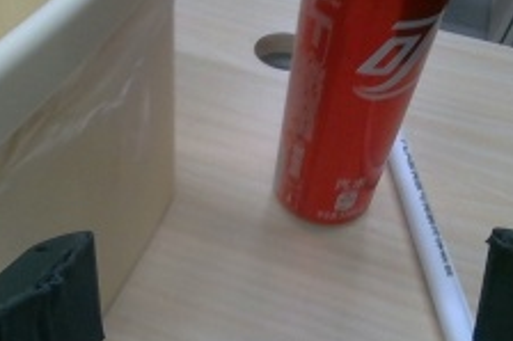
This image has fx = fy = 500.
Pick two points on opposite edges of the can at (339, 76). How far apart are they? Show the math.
Actual size: about 5.2 cm
Endpoints: (290, 69), (413, 87)
Size in the image = sqrt((413 - 290)^2 + (87 - 69)^2) = 124 px
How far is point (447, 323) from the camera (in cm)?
24.0
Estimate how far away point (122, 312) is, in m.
0.239
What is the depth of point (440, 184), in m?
0.303
